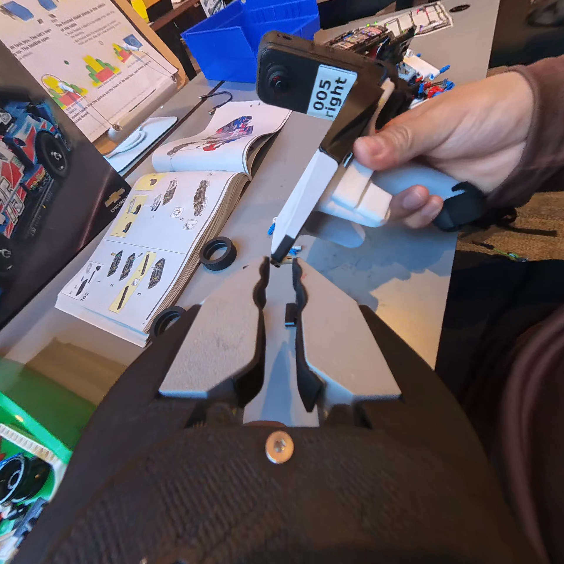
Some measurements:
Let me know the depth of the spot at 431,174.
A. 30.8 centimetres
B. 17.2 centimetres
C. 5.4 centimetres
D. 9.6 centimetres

B.

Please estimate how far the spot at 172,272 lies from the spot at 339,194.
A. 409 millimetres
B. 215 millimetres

B.

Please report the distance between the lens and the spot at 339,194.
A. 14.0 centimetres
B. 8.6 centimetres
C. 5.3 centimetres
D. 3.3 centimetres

A.

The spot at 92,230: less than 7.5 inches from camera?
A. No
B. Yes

A.

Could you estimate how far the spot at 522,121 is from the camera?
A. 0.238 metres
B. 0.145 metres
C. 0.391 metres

B.

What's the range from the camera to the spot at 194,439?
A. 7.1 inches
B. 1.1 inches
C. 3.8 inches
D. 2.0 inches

D.

